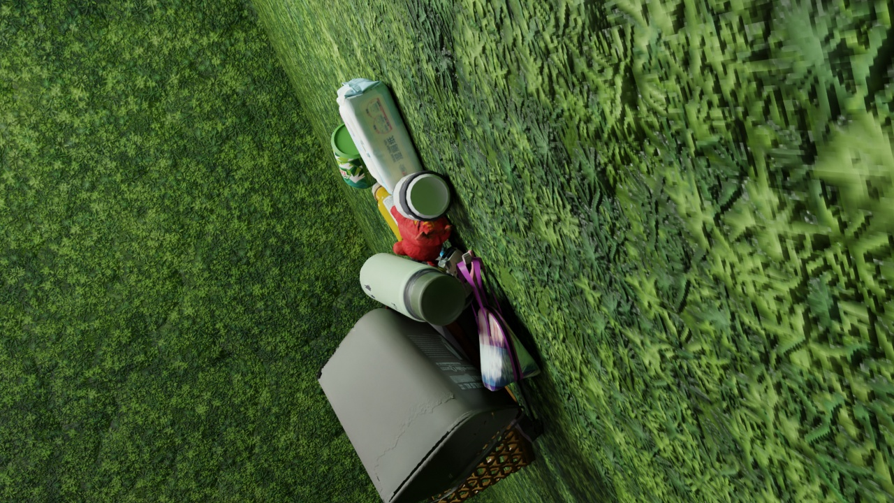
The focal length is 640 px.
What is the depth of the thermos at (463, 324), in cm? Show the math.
Opposite edges: (459, 251), (471, 363)
Actual size across the line of sight ≈ 19.1 cm
Size in pixels = √((471 - 459)² + (363 - 251)²) = 113 px
Distance from the camera = focal length · actual size / size in pixels = 640 · 19.1 / 113 = 108.2 cm
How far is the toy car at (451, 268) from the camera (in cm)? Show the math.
Opposite edges: (448, 241), (466, 306)
Actual size across the line of sight ≈ 10.0 cm
Size in pixels = √((466 - 448)² + (306 - 241)²) = 67 px
Distance from the camera = focal length · actual size / size in pixels = 640 · 10.0 / 67 = 95.5 cm
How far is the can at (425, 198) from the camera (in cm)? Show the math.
Opposite edges: (392, 196), (451, 196)
Actual size across the line of sight ≈ 7.8 cm
Size in pixels = 451 - 392 = 59 px
Distance from the camera = focal length · actual size / size in pixels = 640 · 7.8 / 59 = 84.6 cm
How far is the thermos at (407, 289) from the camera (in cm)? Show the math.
Opposite edges: (359, 272), (466, 306)
Actual size across the line of sight ≈ 15.8 cm
Size in pixels = √((466 - 359)² + (306 - 272)²) = 112 px
Distance from the camera = focal length · actual size / size in pixels = 640 · 15.8 / 112 = 90.3 cm
